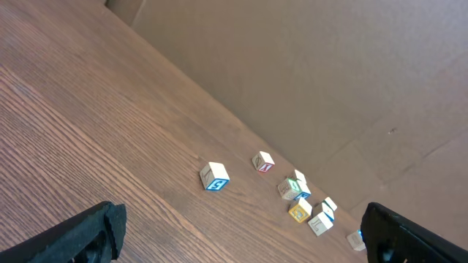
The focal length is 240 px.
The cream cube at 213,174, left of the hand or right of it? Left.
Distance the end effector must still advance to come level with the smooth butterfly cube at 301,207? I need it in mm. 266 mm.
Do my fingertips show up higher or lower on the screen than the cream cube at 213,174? Lower.
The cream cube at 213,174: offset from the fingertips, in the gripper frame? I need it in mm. 31 mm to the left; 135 mm down; 213 mm forward.
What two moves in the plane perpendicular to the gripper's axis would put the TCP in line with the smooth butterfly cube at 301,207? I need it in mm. 125 mm to the right; 251 mm down.
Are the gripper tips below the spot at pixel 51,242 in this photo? No.
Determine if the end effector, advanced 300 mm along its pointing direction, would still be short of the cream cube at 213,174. No.
